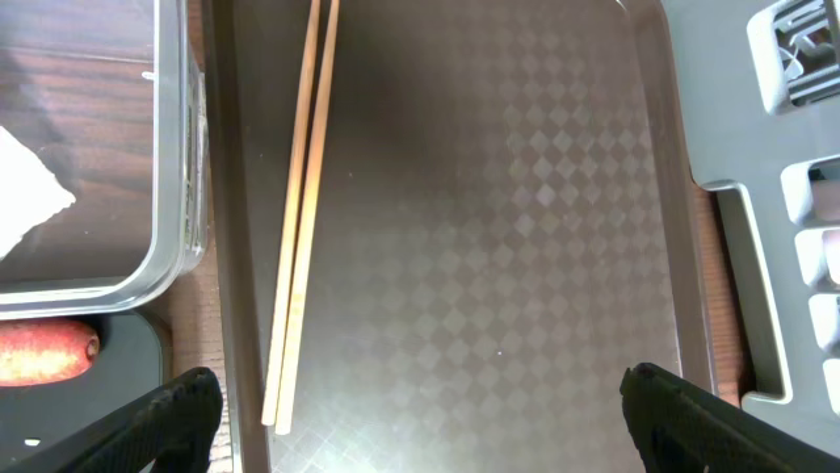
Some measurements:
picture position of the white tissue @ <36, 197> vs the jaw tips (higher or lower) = higher
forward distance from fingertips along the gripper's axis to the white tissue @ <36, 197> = 11 centimetres
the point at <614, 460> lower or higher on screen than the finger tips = lower
